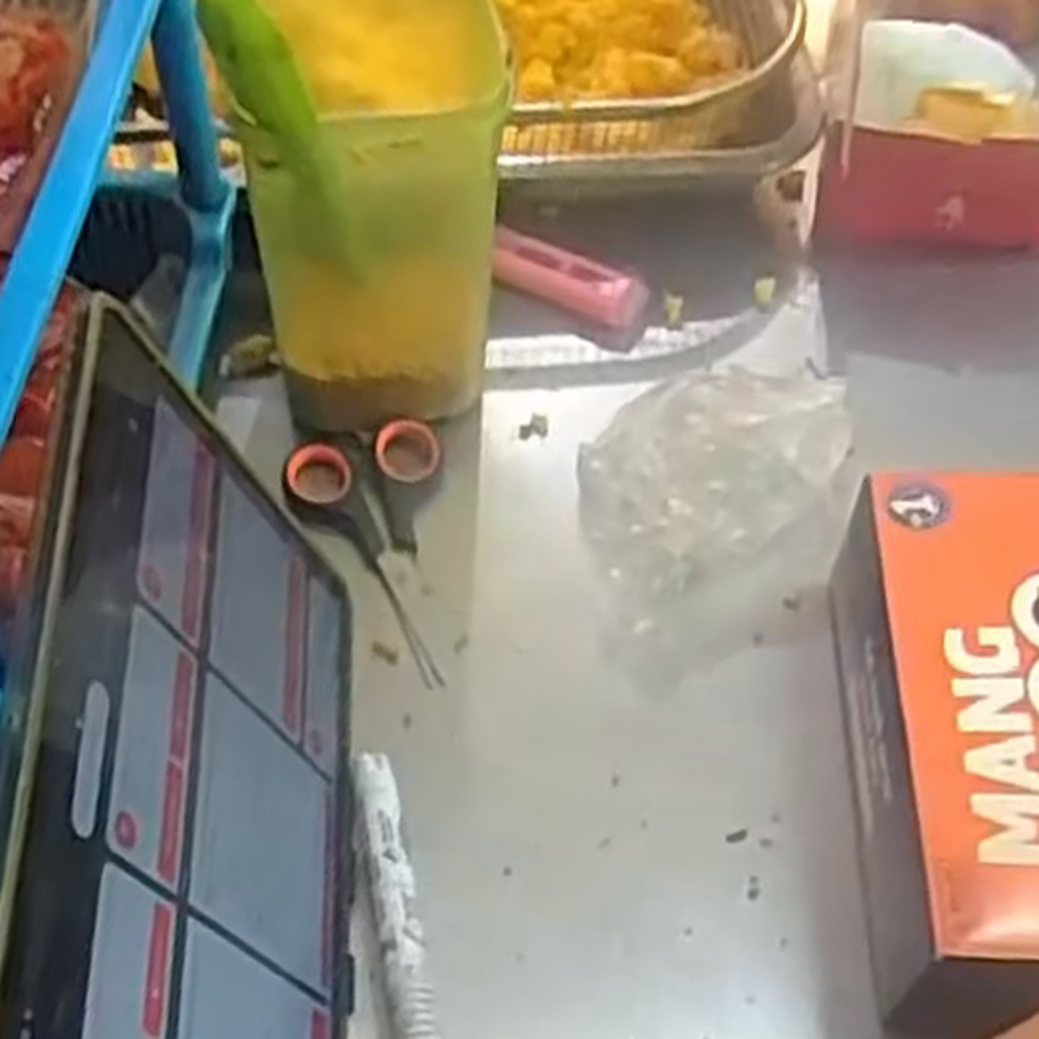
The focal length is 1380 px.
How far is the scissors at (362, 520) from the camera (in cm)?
53.8
